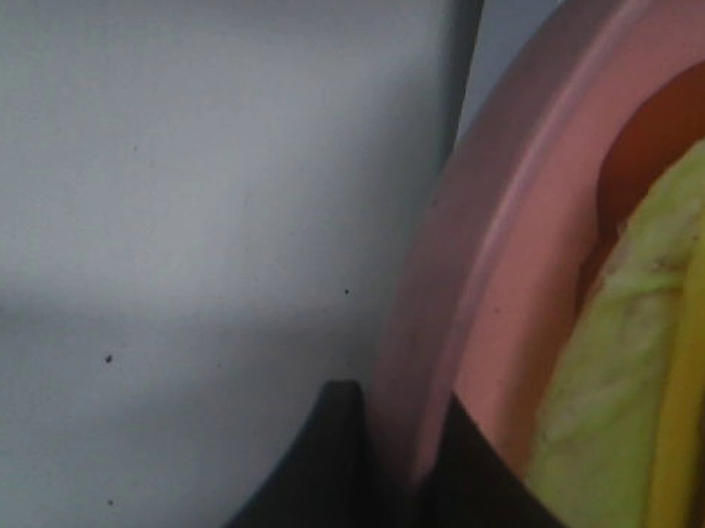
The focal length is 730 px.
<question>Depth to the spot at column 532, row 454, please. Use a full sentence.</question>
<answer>Looking through the camera, the spot at column 532, row 454 is about 12.6 cm away.</answer>
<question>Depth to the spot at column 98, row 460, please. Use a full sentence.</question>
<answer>Looking through the camera, the spot at column 98, row 460 is about 17.9 cm away.</answer>
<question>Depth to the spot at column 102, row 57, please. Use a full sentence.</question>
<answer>Looking through the camera, the spot at column 102, row 57 is about 16.7 cm away.</answer>
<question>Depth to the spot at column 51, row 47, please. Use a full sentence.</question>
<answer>Looking through the camera, the spot at column 51, row 47 is about 16.1 cm away.</answer>
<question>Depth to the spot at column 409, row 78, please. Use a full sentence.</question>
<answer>Looking through the camera, the spot at column 409, row 78 is about 21.1 cm away.</answer>
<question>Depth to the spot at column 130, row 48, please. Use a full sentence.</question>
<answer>Looking through the camera, the spot at column 130, row 48 is about 17.0 cm away.</answer>
